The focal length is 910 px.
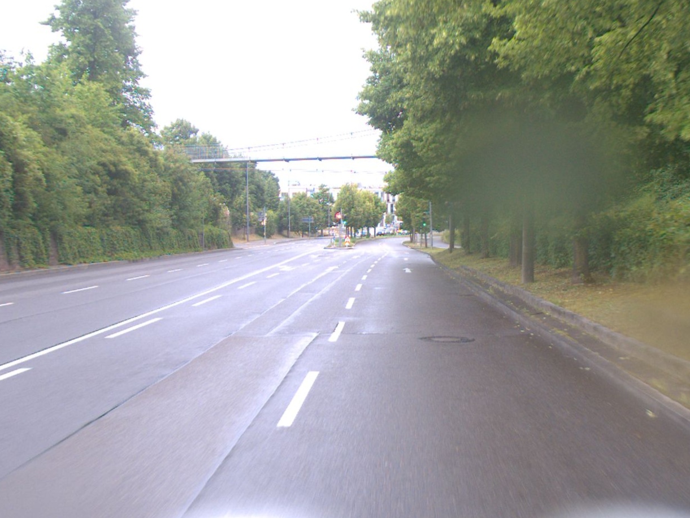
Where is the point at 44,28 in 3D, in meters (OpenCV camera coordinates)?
(-20.80, -15.29, 65.36)

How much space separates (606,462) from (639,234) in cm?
1102

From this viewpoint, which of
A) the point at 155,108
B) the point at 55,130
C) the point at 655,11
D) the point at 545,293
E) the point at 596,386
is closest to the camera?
the point at 596,386

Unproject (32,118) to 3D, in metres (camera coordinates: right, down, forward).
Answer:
(-12.42, -5.36, 37.68)

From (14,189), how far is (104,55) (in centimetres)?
3637

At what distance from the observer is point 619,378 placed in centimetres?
942

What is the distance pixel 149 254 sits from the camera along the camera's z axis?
46.6 metres

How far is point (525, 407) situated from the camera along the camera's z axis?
822 centimetres

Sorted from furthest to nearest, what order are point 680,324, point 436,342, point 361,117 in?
point 361,117 → point 436,342 → point 680,324

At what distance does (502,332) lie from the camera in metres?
14.5

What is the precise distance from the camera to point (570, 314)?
47.2 ft

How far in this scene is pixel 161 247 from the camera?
168 feet

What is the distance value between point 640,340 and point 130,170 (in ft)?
118

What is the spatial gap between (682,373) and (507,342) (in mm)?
4601

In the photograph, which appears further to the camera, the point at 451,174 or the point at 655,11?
the point at 451,174

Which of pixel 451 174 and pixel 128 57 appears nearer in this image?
pixel 451 174

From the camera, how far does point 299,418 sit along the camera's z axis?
309 inches

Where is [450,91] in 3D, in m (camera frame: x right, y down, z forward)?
(2.05, -3.11, 17.63)

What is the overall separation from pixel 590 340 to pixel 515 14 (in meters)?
4.31

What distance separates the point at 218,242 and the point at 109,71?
1465 cm

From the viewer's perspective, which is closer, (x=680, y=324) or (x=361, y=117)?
(x=680, y=324)

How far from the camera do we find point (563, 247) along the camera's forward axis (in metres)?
24.7

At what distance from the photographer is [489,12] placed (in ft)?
40.3
